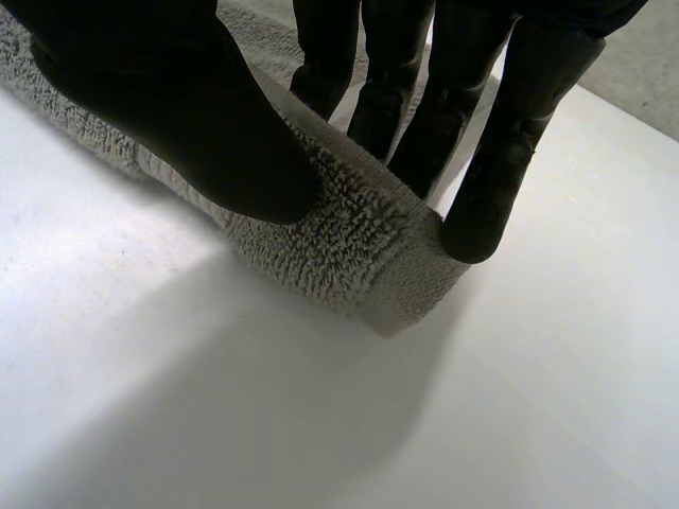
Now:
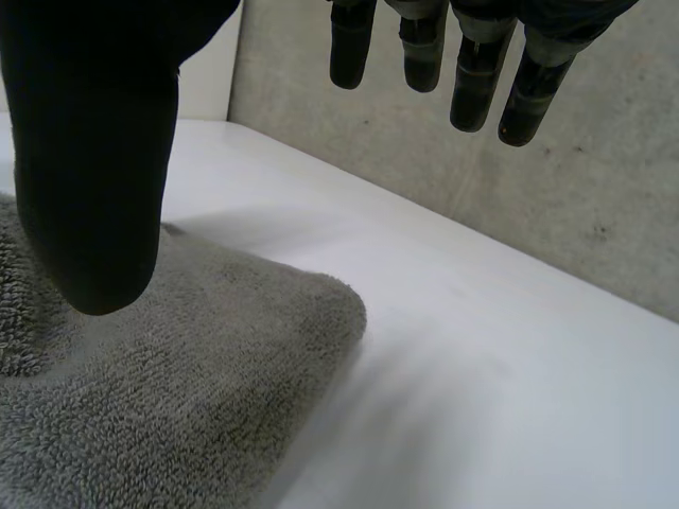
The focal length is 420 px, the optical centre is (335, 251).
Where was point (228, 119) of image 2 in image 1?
out of view
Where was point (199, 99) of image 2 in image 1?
out of view
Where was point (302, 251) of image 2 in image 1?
out of view
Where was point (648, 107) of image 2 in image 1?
out of view
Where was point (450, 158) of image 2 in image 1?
out of view
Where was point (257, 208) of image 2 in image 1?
out of view
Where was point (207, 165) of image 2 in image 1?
out of view
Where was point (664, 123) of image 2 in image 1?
out of view
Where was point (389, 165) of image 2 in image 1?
out of view
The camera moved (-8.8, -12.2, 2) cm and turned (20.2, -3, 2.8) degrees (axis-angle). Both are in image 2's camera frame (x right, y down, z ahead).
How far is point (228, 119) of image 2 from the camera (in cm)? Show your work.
Same point in image 1: out of view, so can't triangulate
Depth by eye ≈ 97.8 cm
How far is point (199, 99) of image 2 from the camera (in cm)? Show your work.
Same point in image 1: out of view, so can't triangulate
Depth by eye ≈ 87.7 cm
